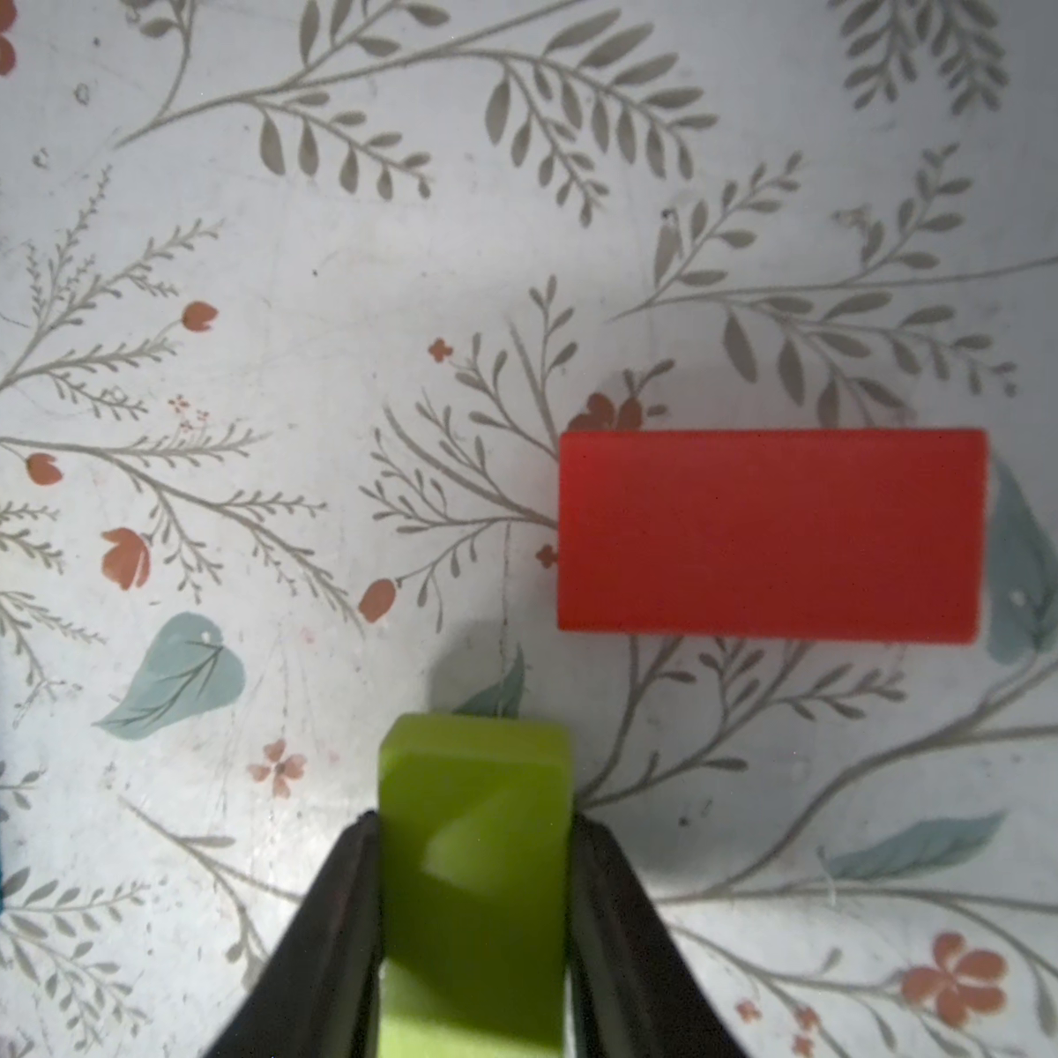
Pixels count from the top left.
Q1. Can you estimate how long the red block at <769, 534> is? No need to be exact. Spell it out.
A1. six centimetres

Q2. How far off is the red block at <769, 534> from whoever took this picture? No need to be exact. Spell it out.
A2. nine centimetres

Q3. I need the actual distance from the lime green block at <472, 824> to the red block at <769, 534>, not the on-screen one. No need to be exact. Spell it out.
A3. six centimetres

